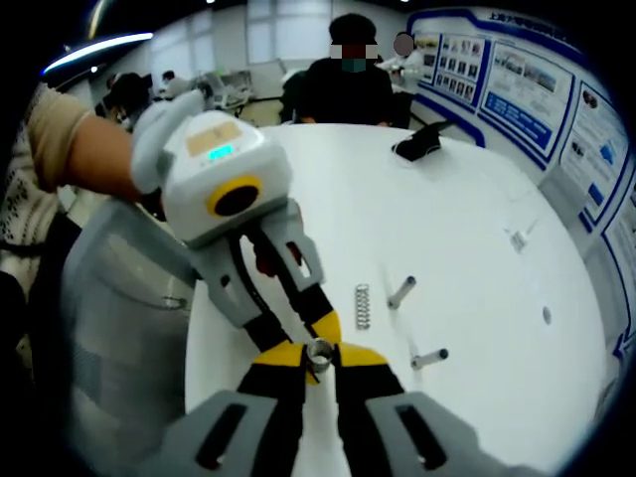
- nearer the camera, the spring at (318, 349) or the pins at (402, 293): the spring
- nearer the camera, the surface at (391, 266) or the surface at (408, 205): the surface at (391, 266)
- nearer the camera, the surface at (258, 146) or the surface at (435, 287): the surface at (258, 146)
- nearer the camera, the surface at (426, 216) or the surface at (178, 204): the surface at (178, 204)
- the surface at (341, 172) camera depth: 40cm
